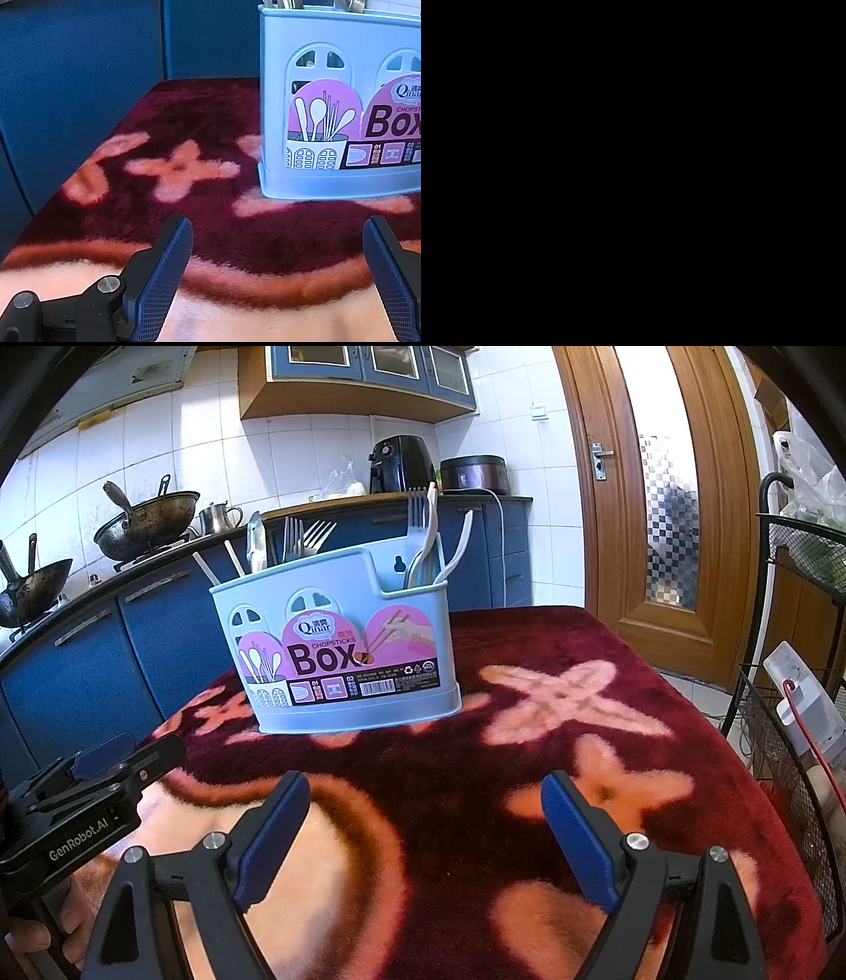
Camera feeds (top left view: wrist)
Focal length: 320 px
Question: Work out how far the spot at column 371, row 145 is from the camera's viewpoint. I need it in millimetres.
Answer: I'd say 206 millimetres.

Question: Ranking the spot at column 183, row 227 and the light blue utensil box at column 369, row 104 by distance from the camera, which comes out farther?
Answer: Farther: the light blue utensil box at column 369, row 104

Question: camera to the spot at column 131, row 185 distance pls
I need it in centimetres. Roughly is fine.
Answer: About 26 centimetres.

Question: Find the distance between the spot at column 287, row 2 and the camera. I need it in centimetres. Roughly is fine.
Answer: Roughly 21 centimetres.

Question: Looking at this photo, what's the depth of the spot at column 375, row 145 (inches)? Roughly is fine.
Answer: Around 8 inches.

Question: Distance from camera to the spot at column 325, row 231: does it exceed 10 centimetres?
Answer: Yes

